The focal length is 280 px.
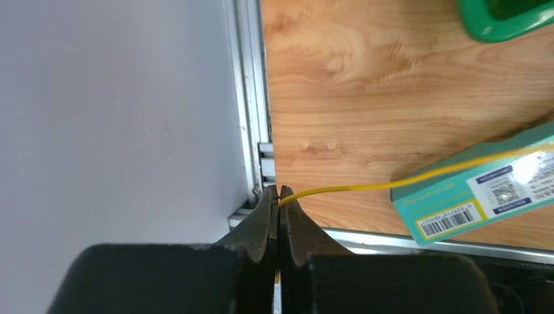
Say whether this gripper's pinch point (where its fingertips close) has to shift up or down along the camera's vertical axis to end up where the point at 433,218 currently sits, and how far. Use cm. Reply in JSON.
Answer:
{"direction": "down", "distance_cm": 3.0}

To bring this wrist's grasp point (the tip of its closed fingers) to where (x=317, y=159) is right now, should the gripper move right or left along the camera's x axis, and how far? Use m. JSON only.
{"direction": "right", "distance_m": 0.038}

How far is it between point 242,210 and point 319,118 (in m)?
0.161

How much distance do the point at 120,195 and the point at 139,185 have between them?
0.018 m

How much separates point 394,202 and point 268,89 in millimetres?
158

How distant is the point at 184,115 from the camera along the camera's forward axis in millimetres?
264

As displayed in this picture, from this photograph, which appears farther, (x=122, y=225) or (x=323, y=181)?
(x=323, y=181)

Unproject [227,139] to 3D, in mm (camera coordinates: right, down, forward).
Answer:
(-65, -25, 337)

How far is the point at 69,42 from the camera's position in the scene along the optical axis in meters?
0.164

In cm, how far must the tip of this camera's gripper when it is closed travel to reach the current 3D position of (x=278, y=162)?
15.5

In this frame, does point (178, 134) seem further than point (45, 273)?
Yes

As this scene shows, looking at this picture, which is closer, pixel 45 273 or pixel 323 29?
pixel 45 273

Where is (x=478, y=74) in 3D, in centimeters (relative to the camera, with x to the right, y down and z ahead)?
(15.6, -6.7, 22.1)

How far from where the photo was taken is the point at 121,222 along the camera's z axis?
203 mm

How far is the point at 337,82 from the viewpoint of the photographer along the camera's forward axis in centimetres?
25.9

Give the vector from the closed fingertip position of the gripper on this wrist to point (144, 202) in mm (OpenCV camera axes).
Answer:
(-108, 17, 74)

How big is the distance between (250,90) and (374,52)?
14.8 cm

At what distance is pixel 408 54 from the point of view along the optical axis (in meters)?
0.233

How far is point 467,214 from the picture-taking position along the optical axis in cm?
21.6

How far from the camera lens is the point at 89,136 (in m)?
0.179

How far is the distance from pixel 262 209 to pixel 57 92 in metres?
0.143

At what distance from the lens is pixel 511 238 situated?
0.817 feet

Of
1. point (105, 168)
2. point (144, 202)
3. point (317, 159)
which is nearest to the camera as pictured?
point (105, 168)

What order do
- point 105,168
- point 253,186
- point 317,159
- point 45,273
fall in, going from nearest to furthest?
1. point 45,273
2. point 105,168
3. point 317,159
4. point 253,186

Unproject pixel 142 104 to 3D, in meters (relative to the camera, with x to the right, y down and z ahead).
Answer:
(-0.108, -0.043, 0.217)

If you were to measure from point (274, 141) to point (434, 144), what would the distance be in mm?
151

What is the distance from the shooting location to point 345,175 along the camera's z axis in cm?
28.3
